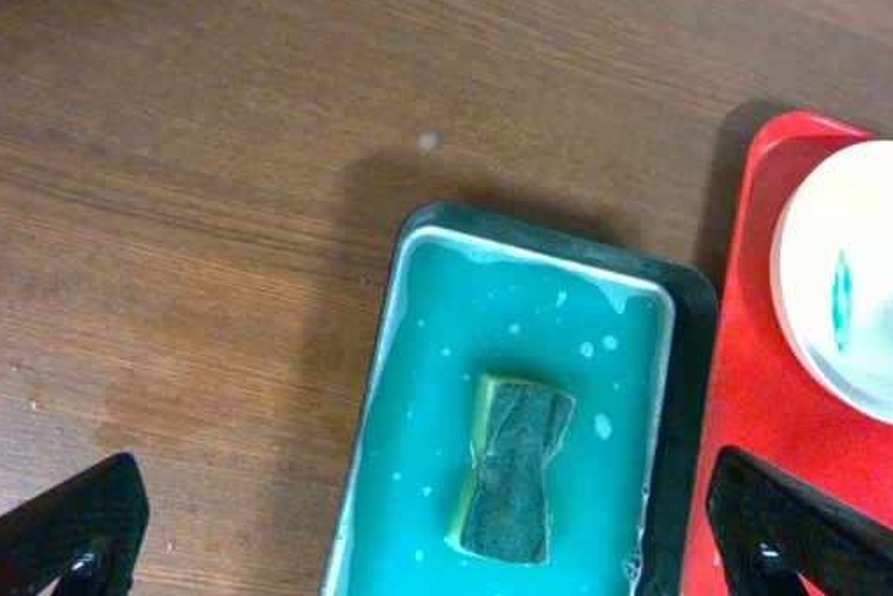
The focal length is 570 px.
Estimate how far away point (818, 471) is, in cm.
36.4
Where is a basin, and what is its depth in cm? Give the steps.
Pixel: (413, 418)
Edges: (366, 395), (695, 466)
Apparent size = √((695 − 366)² + (466 − 395)²) = 337 px
True size ≈ 19.2 cm
Distance from the camera = focal length × true size ÷ apparent size = 570 × 19.2 ÷ 337 = 32.5 cm
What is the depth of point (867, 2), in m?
0.43
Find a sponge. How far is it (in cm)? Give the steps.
Pixel: (515, 466)
Edges: (496, 559), (530, 380)
Apparent size = √((530 − 496)² + (559 − 380)²) = 182 px
True size ≈ 9.5 cm
Distance from the camera = focal length × true size ÷ apparent size = 570 × 9.5 ÷ 182 = 29.8 cm
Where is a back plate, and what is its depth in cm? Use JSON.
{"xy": [888, 277], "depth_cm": 39.3}
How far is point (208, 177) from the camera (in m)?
0.32
